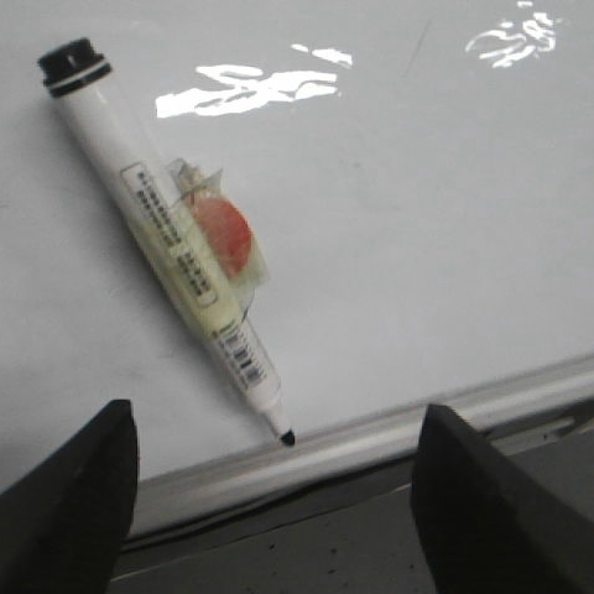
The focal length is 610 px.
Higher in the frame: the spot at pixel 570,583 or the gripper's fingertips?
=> The gripper's fingertips
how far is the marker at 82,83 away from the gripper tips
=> Roughly 85 millimeters
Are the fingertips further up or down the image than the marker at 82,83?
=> Down
